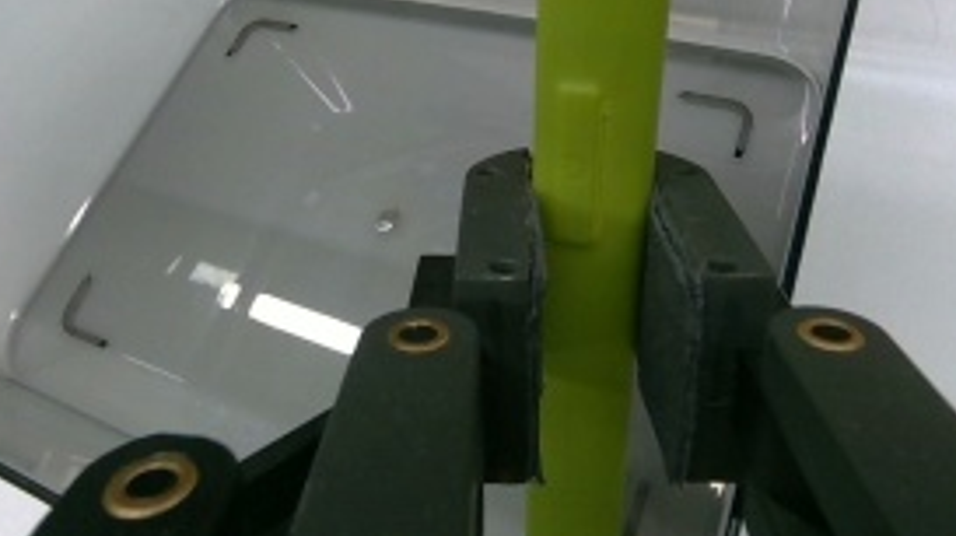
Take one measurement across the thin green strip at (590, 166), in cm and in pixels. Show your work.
Actual span ≈ 1.4 cm
Endpoints: (535, 164), (650, 169)
Span in pixels = √((650 − 535)² + (169 − 164)²) = 115 px
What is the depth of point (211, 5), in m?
0.295
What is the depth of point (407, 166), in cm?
23.9
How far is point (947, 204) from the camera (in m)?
0.193
